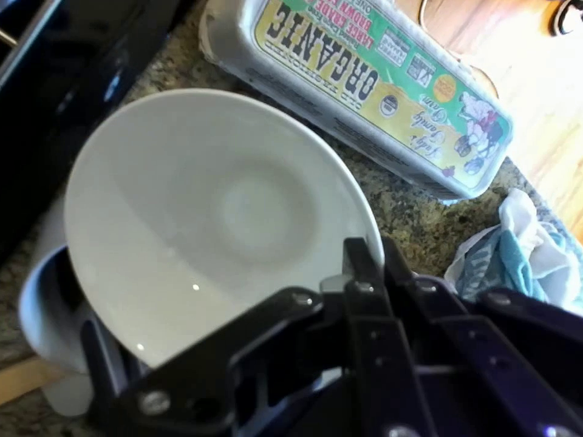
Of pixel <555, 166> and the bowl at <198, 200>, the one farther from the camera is pixel <555, 166>.
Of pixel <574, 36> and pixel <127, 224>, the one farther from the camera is pixel <574, 36>.
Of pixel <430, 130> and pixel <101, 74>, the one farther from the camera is pixel <430, 130>.
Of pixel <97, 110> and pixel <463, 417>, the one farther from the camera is pixel <97, 110>.
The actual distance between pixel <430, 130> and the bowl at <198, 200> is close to 23.3 cm.
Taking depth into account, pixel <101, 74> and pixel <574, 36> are 190.5 cm apart.
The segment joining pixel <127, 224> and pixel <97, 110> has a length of 15.3 cm.
